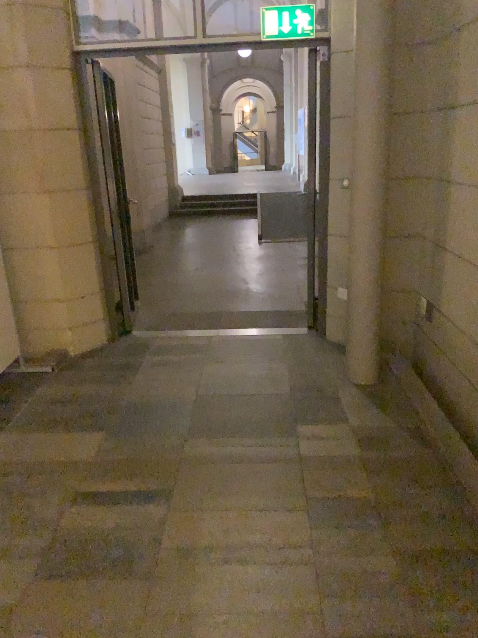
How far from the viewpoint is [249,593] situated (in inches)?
72.9

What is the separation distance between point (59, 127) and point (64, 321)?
54.9 inches

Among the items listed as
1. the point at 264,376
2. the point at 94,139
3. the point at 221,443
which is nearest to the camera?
the point at 221,443

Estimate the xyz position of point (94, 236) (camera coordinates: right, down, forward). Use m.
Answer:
(-1.10, -0.57, 4.05)

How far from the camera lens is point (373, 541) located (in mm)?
2074

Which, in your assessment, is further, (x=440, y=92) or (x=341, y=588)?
(x=440, y=92)

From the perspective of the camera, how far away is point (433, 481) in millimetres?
2428

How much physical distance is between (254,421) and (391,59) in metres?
2.44

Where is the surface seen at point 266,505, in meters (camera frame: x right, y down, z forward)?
(0.12, 0.84, 2.30)

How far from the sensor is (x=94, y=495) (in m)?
2.40

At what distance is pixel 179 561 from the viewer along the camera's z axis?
201 cm

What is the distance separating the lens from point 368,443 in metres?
2.74

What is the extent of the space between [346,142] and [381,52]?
2.54 ft

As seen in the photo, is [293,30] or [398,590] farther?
[293,30]

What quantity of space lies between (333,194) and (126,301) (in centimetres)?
206

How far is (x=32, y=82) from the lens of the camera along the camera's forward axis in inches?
140

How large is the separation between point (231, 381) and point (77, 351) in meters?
1.32

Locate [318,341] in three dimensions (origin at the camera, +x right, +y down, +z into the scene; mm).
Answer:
(627, 229, 4117)

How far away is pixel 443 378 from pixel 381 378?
378mm

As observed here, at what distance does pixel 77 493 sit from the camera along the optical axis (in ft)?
7.94

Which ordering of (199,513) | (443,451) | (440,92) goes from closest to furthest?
1. (199,513)
2. (443,451)
3. (440,92)

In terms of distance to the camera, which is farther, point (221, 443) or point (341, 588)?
point (221, 443)

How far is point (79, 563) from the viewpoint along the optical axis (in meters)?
2.01
